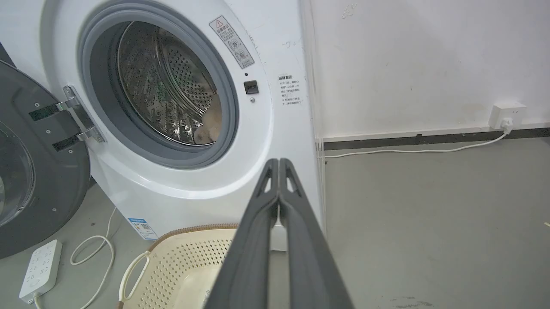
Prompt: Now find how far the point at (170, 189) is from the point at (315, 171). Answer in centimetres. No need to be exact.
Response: ~38 cm

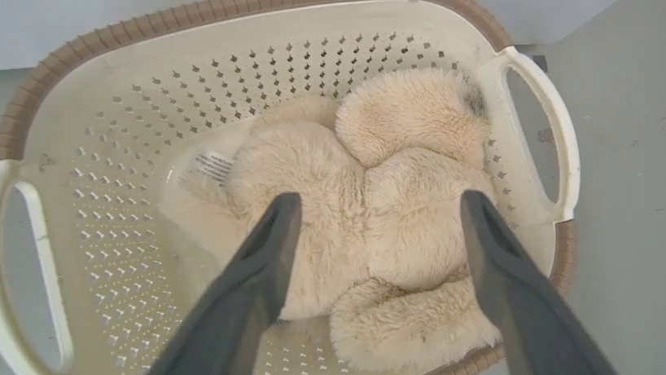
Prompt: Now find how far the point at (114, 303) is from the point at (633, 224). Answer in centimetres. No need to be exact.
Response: ~49 cm

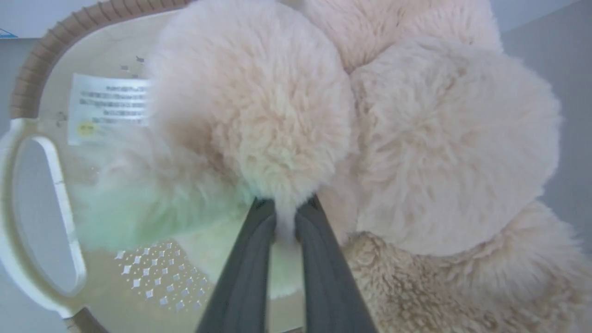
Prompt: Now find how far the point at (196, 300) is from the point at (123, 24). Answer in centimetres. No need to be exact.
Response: ~21 cm

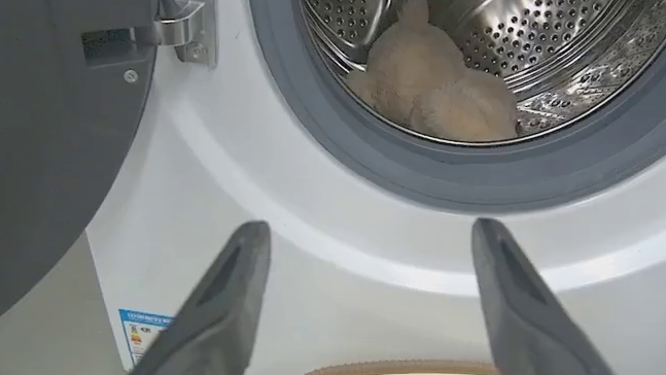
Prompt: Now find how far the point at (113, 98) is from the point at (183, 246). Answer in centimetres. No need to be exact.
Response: ~17 cm

